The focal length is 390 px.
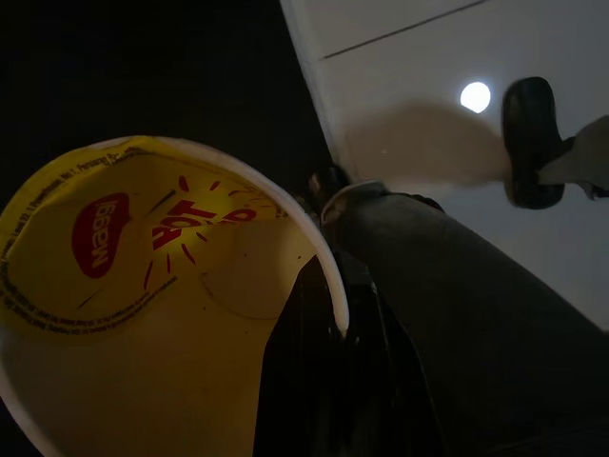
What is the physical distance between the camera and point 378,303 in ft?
0.248

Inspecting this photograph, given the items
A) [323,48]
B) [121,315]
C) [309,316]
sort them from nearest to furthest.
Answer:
[309,316] → [121,315] → [323,48]

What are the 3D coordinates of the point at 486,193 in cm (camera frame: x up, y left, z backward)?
(5.4, -28.1, -60.9)

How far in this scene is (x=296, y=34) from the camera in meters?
0.543

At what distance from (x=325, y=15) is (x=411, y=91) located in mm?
162

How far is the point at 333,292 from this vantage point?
75 mm

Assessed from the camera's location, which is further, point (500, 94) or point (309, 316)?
point (500, 94)

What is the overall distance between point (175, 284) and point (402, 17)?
0.541 metres

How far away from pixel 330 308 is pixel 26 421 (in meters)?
0.060

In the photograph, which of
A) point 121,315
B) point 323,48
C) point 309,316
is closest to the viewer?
point 309,316

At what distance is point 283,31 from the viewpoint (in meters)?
0.542

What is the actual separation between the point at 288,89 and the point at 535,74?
360 mm

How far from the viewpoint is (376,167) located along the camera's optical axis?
0.595 metres

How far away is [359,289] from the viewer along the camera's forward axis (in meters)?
0.077

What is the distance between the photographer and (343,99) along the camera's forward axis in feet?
1.865

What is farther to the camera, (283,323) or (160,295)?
(160,295)

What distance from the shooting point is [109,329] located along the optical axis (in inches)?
3.97

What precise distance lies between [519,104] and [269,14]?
1.221 ft

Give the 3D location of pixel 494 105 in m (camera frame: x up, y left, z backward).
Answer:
(0.182, -0.277, -0.575)

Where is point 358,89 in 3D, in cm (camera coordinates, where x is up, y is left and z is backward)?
(20.3, -7.3, -56.6)

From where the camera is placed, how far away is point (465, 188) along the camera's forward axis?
60.5 centimetres

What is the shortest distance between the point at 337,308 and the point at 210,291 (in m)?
0.085

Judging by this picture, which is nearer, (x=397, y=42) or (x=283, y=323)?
(x=283, y=323)
